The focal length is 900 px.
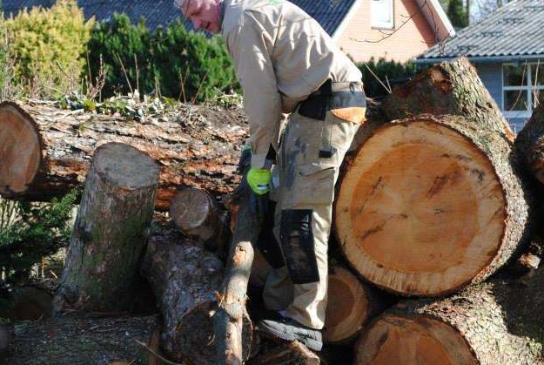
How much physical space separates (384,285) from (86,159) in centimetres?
192

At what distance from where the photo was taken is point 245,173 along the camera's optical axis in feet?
15.8

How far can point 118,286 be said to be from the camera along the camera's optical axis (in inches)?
189

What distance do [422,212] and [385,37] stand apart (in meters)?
1.57

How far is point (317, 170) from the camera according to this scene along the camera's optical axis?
4381 mm

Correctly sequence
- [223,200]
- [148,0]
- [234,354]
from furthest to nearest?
[148,0] > [223,200] > [234,354]

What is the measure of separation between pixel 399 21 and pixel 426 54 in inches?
168

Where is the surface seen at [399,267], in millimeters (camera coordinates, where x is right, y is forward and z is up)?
(630, 4457, -420)

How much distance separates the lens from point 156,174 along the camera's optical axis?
473cm

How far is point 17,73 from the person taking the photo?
10.4 metres

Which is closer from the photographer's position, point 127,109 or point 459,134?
point 459,134

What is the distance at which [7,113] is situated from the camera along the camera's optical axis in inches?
208

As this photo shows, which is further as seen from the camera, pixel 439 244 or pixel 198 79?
pixel 198 79

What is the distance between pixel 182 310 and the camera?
167 inches

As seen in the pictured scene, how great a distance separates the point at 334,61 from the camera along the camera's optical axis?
445 cm

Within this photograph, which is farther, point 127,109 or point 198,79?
point 198,79

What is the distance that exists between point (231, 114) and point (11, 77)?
2.85m

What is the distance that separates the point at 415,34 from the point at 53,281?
23.5m

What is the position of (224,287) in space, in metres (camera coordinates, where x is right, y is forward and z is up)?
(-0.22, 4.15, -0.48)

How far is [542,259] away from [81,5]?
21.3 metres

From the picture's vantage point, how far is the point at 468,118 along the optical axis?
5049 millimetres

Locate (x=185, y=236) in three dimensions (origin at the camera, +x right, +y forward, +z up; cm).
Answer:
(-47, 485, -29)

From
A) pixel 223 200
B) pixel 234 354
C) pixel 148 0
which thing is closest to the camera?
pixel 234 354
